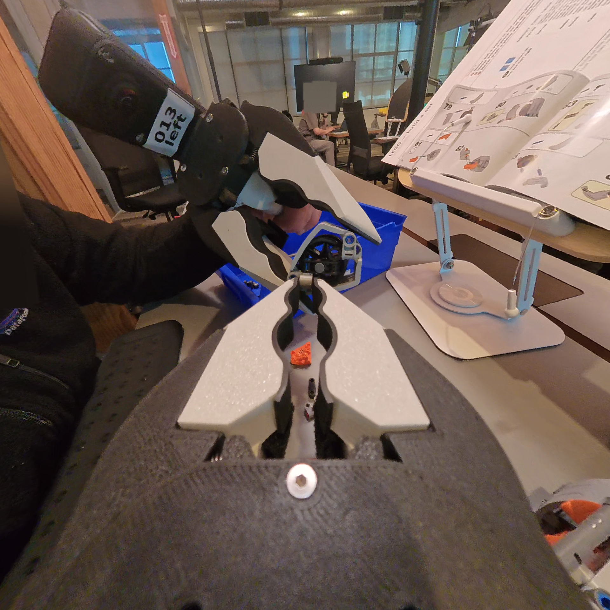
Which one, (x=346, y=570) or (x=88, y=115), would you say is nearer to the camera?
(x=346, y=570)

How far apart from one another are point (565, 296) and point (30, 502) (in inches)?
26.47

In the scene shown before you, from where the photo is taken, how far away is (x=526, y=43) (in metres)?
0.323

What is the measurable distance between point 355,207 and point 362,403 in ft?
0.391

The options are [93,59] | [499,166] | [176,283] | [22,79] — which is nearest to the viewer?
[93,59]

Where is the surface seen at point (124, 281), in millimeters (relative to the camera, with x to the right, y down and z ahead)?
(-270, -35, 383)

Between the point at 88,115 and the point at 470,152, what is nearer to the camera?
the point at 88,115

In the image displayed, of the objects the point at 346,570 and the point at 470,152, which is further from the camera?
the point at 470,152

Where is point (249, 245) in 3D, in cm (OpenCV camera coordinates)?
(-3.8, -4.1, 17.8)

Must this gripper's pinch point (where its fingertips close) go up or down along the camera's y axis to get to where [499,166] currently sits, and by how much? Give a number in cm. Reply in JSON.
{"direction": "up", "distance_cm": 13.6}

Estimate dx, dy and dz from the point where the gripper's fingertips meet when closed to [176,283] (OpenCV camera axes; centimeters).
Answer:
(-20.6, -1.9, 25.6)

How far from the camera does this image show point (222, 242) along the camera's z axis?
189 mm

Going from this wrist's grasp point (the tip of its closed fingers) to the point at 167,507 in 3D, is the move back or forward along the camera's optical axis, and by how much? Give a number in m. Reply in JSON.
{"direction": "back", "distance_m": 0.107}

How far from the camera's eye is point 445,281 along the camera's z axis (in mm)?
434

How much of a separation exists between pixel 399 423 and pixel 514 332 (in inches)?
14.88

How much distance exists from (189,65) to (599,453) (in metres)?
6.350

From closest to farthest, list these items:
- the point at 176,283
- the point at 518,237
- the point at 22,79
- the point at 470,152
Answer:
1. the point at 470,152
2. the point at 176,283
3. the point at 22,79
4. the point at 518,237

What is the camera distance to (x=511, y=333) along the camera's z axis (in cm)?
33.9

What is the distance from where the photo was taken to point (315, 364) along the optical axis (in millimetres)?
331

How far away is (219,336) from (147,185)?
283.3 centimetres

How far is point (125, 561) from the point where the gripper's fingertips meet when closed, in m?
0.128

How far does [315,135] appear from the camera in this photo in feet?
12.925

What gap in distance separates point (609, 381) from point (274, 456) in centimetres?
36.8

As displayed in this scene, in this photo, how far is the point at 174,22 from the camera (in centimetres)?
387.2

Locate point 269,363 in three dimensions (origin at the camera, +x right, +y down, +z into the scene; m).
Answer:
(-0.011, 0.018, 0.080)

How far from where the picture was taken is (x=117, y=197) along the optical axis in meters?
2.059

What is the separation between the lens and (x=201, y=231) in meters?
0.198
